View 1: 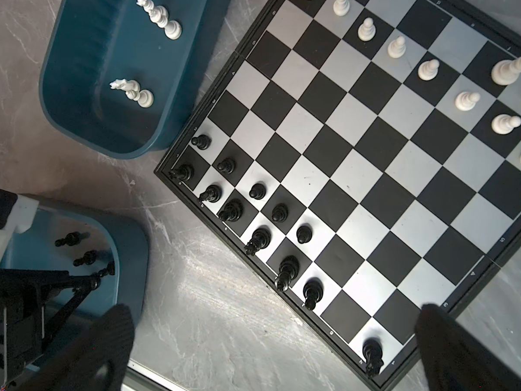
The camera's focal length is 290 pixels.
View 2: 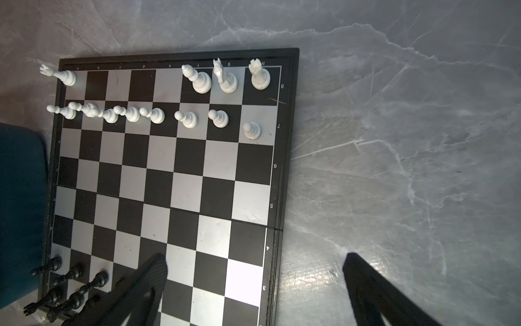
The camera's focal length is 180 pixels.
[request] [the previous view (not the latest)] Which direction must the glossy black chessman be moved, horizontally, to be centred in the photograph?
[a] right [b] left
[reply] [b]
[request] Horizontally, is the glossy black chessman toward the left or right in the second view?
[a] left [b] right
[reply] [a]
